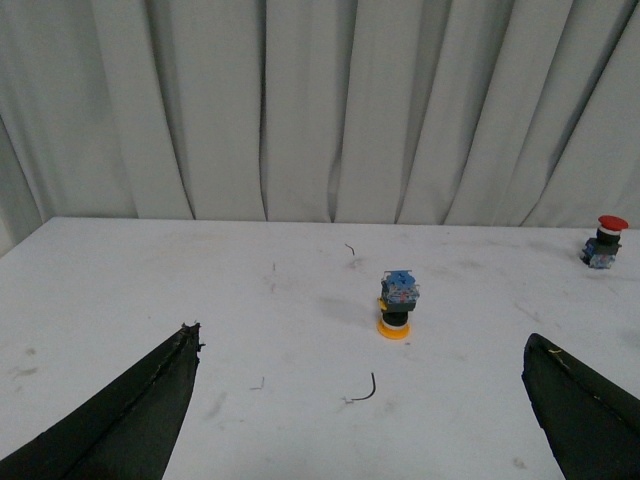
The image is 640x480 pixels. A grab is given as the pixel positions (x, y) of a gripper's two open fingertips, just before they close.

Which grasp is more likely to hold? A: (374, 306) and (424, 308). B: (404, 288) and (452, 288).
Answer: A

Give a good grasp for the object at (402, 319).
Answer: [[371, 298], [422, 299]]

